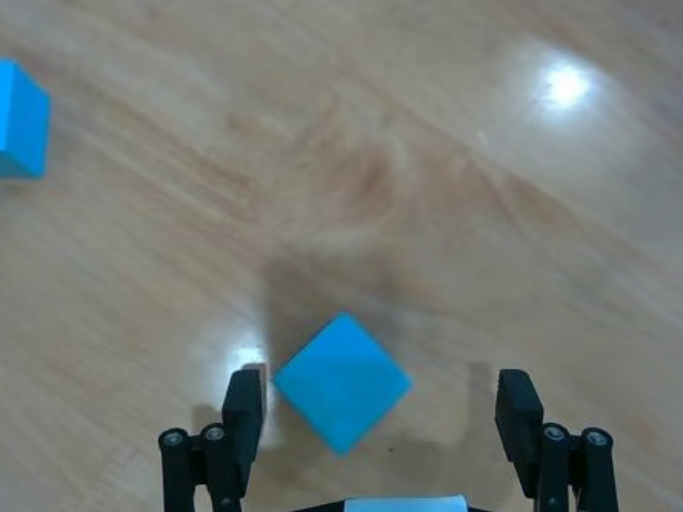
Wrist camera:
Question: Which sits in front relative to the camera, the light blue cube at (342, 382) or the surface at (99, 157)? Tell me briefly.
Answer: It looks like the light blue cube at (342, 382) is nearer.

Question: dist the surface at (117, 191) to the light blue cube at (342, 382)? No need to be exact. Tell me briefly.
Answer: About 103 mm.

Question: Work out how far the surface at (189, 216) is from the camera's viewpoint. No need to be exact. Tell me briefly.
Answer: Roughly 212 mm.

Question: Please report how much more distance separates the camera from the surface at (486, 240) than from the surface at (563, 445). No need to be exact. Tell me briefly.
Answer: My estimate is 79 mm.

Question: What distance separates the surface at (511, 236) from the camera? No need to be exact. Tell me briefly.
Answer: It's roughly 221 mm from the lens.

